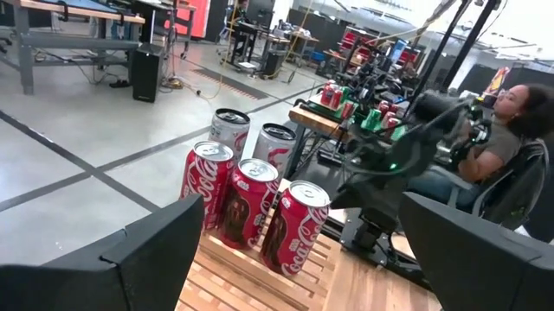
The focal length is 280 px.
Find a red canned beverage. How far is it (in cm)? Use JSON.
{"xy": [254, 184], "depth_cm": 35.0}
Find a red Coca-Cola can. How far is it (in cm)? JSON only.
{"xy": [300, 214], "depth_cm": 33.8}
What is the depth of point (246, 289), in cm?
35.4
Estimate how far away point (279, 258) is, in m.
0.37
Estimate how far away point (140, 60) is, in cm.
312.8
